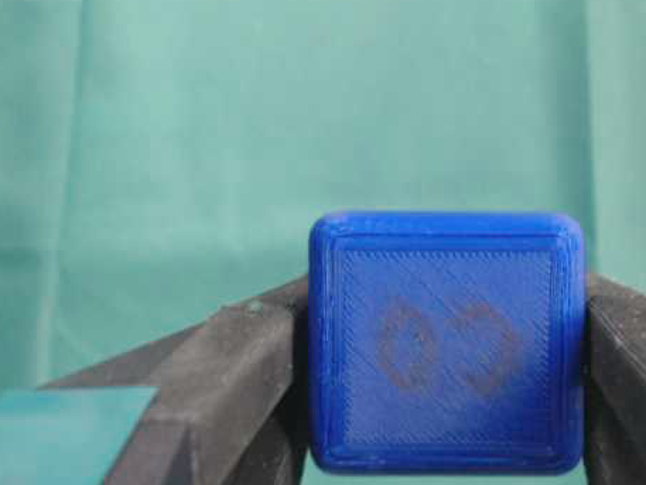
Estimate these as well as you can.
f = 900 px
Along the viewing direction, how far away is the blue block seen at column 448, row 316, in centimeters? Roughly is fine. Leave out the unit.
14
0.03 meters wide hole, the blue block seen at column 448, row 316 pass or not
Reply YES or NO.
NO.
